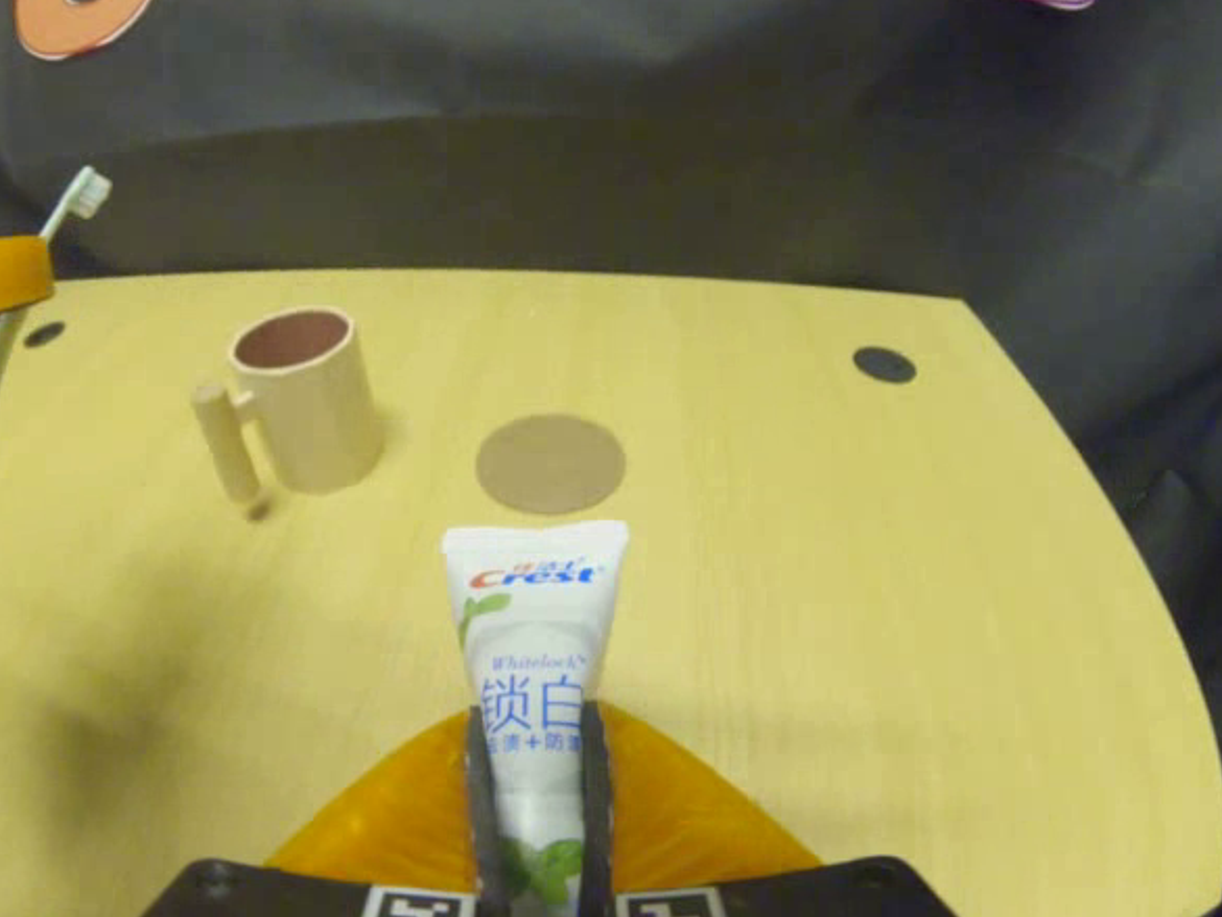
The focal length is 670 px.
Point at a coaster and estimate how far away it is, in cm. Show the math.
Position in the image: (552, 452)
Edges: (477, 465), (623, 465)
Span in the image = 623 − 477 = 146 px
Actual span ≈ 8.9 cm
Depth = focal length × actual span / span in the image = 670 × 8.9 / 146 = 40.8 cm
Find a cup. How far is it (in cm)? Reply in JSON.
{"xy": [301, 395], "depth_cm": 34.2}
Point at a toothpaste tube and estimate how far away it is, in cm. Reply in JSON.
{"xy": [533, 577], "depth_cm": 16.4}
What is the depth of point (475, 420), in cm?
44.1
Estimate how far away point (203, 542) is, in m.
0.354
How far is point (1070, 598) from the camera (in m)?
0.291
